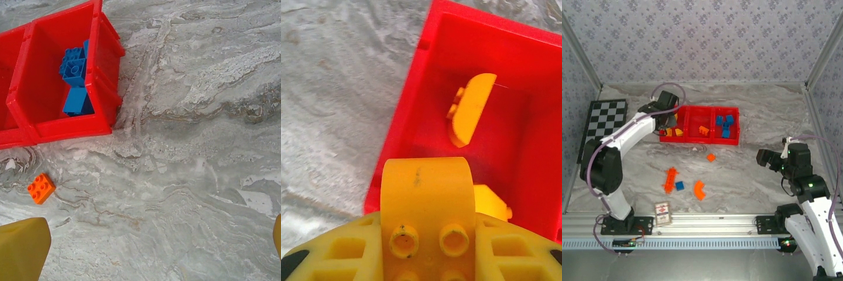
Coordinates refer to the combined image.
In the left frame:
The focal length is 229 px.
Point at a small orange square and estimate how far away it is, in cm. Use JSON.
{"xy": [41, 188], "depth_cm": 31.5}
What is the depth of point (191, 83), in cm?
30.3
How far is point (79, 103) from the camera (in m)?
0.309
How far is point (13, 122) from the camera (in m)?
0.390
